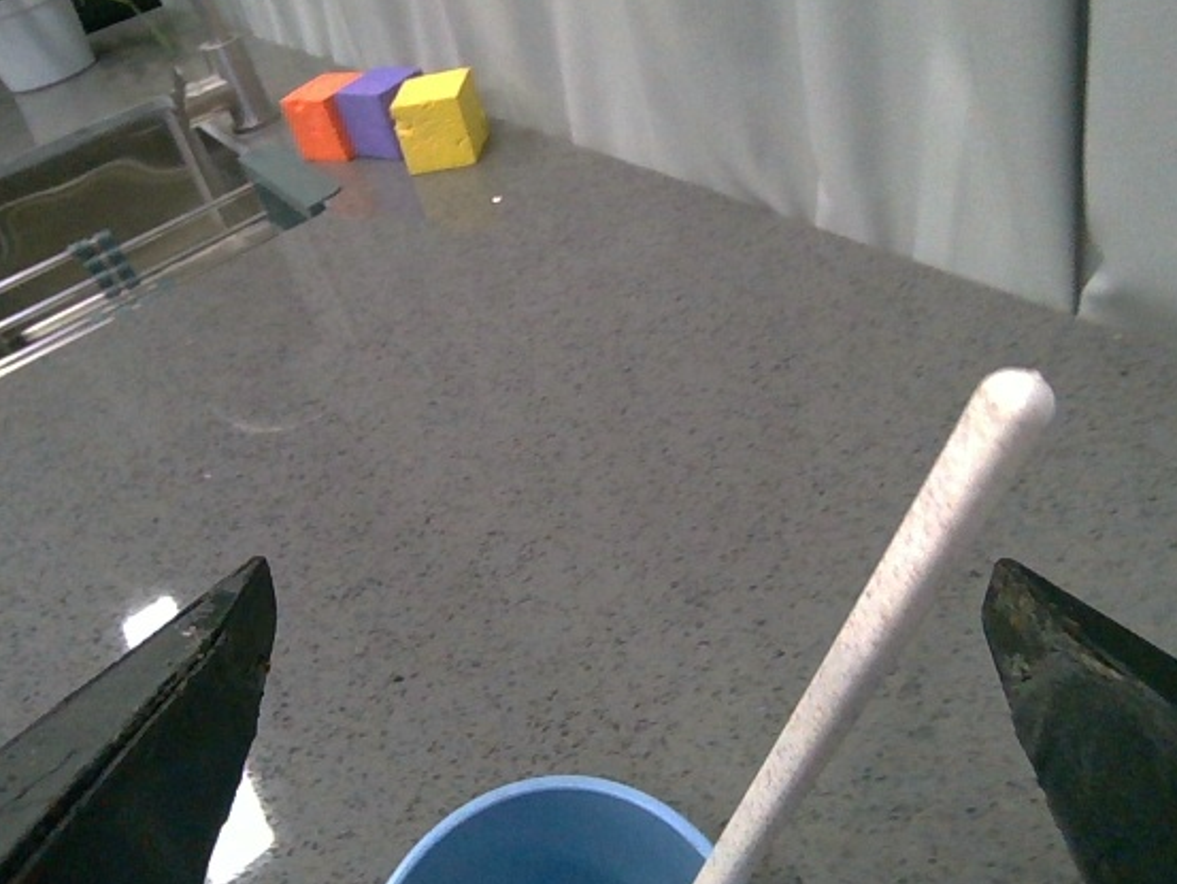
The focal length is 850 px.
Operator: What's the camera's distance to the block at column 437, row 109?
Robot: That's 66.7 centimeters.
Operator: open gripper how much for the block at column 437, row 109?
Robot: Around 7.4 centimeters across.
